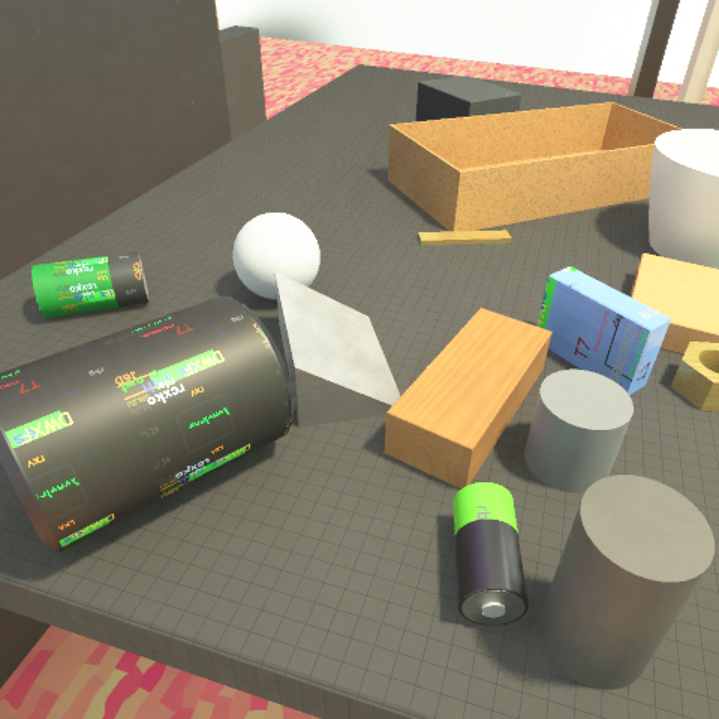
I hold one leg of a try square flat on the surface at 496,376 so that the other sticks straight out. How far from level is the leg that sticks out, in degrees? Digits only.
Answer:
90
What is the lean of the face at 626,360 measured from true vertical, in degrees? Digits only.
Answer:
0
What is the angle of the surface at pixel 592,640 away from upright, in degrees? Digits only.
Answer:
0
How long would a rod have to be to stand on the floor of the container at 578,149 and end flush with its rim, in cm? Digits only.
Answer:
5.1
